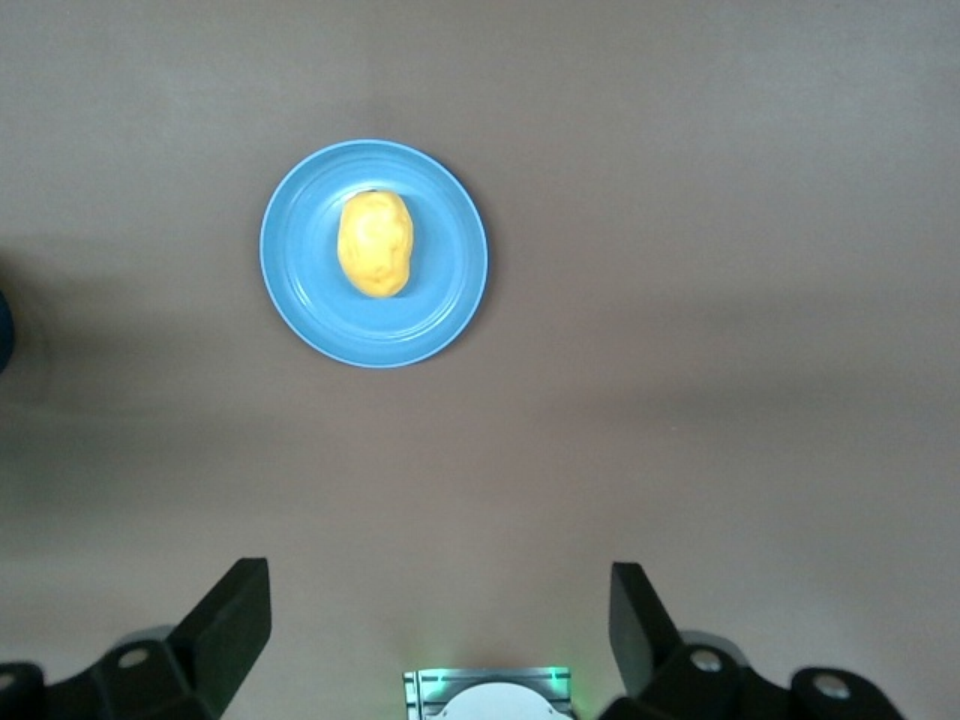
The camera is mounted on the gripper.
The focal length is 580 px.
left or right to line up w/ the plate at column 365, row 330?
left
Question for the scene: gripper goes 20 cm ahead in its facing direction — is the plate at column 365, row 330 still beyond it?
yes
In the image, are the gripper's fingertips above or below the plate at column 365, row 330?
below
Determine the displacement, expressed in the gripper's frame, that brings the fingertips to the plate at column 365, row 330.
9.6 cm left; 4.5 cm up; 38.6 cm forward
